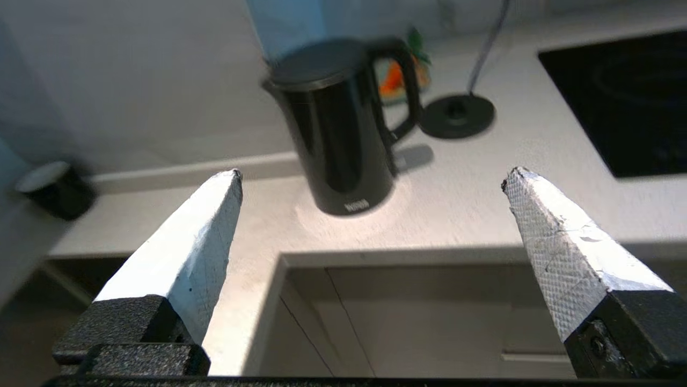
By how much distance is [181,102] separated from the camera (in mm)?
574

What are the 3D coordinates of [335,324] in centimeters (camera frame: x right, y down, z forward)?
(-1.9, 25.3, 69.3)

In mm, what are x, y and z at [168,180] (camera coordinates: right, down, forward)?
(-348, -35, 687)

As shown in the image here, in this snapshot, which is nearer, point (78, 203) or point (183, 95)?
point (183, 95)

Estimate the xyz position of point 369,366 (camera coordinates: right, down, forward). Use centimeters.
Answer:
(6.0, 40.6, 83.8)

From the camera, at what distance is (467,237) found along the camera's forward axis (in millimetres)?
470

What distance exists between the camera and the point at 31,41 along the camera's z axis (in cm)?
52.4

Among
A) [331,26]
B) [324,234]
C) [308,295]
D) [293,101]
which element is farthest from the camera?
[331,26]

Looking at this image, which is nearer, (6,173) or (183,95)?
(183,95)

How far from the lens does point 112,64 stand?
1.764 ft

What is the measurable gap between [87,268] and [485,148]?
29.48 inches

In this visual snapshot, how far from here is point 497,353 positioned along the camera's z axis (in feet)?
2.380

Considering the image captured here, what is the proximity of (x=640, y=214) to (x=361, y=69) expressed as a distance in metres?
0.398

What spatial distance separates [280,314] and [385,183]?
260mm

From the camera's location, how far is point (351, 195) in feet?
1.677

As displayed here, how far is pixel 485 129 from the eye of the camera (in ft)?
2.050

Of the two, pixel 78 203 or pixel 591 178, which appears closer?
pixel 591 178

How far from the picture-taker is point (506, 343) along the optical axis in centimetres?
68.8

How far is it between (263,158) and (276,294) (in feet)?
0.834

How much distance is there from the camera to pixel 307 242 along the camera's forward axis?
0.520m

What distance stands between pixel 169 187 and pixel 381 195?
44.0cm

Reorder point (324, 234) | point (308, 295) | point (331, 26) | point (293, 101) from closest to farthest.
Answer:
point (293, 101), point (324, 234), point (308, 295), point (331, 26)

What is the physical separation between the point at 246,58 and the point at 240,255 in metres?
0.292
